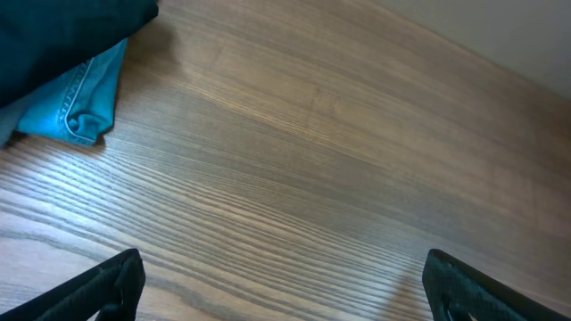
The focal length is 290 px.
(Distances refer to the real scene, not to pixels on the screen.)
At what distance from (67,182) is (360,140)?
0.40m

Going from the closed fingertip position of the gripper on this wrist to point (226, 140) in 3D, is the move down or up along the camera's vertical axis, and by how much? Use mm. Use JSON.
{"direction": "up", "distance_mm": 62}

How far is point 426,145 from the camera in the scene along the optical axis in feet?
1.69

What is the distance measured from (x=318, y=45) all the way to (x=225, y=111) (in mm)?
226

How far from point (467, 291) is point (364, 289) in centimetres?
34.5

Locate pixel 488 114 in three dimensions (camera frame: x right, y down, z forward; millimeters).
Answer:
(426, -99, 605)

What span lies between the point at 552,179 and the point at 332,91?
515 millimetres

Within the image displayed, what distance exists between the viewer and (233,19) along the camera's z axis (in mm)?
477

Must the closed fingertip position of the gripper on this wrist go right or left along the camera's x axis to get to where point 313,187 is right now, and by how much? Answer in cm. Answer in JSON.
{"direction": "right", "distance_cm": 4.0}

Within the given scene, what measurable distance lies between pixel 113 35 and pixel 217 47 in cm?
16.3

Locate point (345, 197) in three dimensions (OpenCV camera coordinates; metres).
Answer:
(0.087, 0.053, 0.425)

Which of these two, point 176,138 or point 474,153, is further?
point 474,153

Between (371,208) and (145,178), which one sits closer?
(145,178)

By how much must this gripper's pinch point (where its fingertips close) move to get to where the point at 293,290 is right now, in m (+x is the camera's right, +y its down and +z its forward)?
(0.010, 0.125, 0.260)

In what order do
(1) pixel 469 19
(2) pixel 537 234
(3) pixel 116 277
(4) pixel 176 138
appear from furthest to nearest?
(1) pixel 469 19
(2) pixel 537 234
(4) pixel 176 138
(3) pixel 116 277

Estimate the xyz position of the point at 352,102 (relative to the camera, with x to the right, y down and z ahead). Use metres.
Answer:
(0.113, -0.100, 0.495)

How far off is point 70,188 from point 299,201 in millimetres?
271

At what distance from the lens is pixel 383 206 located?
17.32 inches

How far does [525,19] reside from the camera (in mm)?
585

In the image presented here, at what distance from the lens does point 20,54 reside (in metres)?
0.26

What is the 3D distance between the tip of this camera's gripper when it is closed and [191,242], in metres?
0.27

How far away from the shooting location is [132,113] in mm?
369

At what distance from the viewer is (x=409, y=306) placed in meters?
0.40

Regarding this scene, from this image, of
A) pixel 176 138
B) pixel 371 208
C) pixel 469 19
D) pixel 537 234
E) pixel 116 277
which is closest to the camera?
pixel 116 277

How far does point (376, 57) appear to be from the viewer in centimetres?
55.4

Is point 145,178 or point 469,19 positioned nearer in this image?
point 145,178

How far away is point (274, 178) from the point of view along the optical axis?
39.9 centimetres
